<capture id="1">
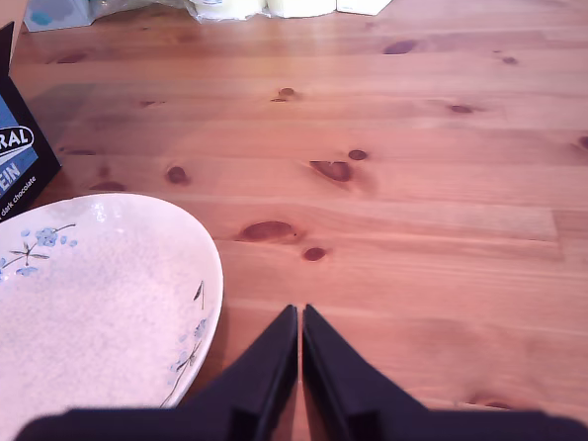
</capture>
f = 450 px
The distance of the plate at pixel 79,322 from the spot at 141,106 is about 27 cm.
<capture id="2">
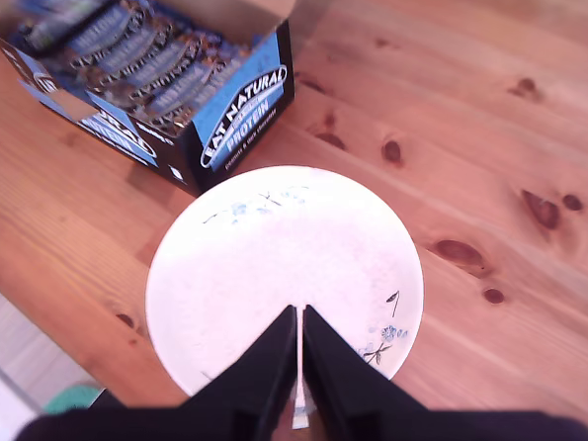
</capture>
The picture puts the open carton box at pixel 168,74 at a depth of 41 cm.
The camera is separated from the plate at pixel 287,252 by 35 cm.
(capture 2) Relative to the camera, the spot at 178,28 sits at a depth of 45 cm.
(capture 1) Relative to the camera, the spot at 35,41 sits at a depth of 65 cm.
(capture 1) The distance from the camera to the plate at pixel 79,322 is 26 cm.
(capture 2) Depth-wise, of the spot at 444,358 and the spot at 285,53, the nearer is the spot at 444,358.
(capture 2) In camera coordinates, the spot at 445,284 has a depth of 34 cm.
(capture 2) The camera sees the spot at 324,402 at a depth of 9 cm.
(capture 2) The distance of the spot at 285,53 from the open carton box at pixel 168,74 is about 11 cm.
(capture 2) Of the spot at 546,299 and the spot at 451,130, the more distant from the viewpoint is the spot at 451,130.
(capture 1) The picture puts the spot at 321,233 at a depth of 30 cm.
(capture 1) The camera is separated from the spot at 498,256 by 27 cm.
